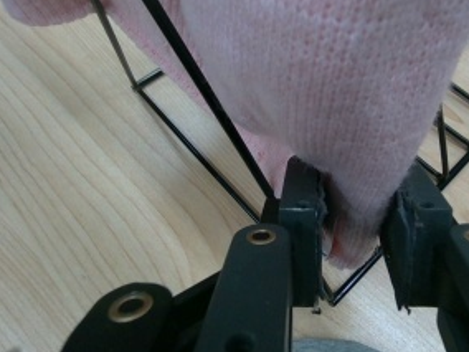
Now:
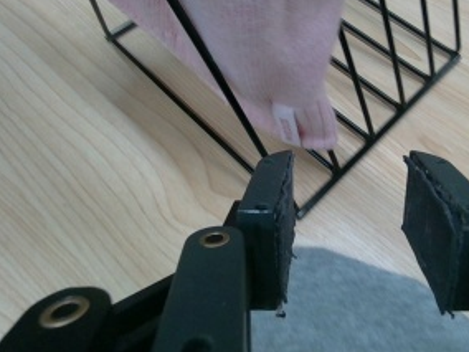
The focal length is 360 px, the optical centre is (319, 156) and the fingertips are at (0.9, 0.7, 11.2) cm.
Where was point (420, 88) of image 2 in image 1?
[462, 155]
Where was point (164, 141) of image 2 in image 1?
[190, 207]
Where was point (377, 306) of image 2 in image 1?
out of view
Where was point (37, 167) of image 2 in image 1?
[56, 231]
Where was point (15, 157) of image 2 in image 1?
[34, 219]
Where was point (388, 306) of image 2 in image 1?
out of view
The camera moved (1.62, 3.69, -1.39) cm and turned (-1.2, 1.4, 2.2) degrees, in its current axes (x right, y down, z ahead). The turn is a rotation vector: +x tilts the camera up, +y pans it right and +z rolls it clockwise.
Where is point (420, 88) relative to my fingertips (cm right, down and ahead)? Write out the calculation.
In image 1: (462, 155)
Lens distortion: small
Corrected for the turn = (462, 155) rotated by (1.2, -1.4, -2.2) degrees = (452, 142)
Parallax in y = 142 − 88 = 54 px
Pixels from centre = 142 − 156 = -14 px
Depth = (focal length × move down − pixels from centre × move ahead) ÷ parallax = (360 × 3.69 − (-14) × (-1.39)) ÷ 54 = (1328.4 − 19.46) ÷ 54 = 1308.94 ÷ 54 = 24.2 cm
Right of the camera = (x − centre x) × depth ÷ focal length = (420 − 319) × 24.2 ÷ 360 = 6.8 cm
Down from the camera = (y − centre y) × depth ÷ focal length = (88 − 156) × 24.2 ÷ 360 = -4.6 cm
Offset = (right, down, depth) − fingertips = (6.8, -4.6, 24.2) − (0.9, 0.7, 11.2) = (5.9, -5.3, 13.0) cm
Between the fingers? no
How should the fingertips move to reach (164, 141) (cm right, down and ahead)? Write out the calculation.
In image 1: (190, 207)
Lens distortion: small
Corrected for the turn = (190, 207) rotated by (1.2, -1.4, -2.2) degrees = (182, 205)
Parallax in y = 205 − 141 = 64 px
Pixels from centre = 205 − 156 = 49 px
Depth = (focal length × move down − pixels from centre × move ahead) ÷ parallax = (360 × 3.69 − 49 × (-1.39)) ÷ 64 = (1328.4 − (-68.11)) ÷ 64 = 1396.51 ÷ 64 = 21.8 cm
Right of the camera = (x − centre x) × depth ÷ focal length = (164 − 319) × 21.8 ÷ 360 = -9.4 cm
Down from the camera = (y − centre y) × depth ÷ focal length = (141 − 156) × 21.8 ÷ 360 = -0.9 cm
Offset = (right, down, depth) − fingertips = (-9.4, -0.9, 21.8) − (0.9, 0.7, 11.2) = (-10.3, -1.6, 10.6) cm
Between the fingers? no
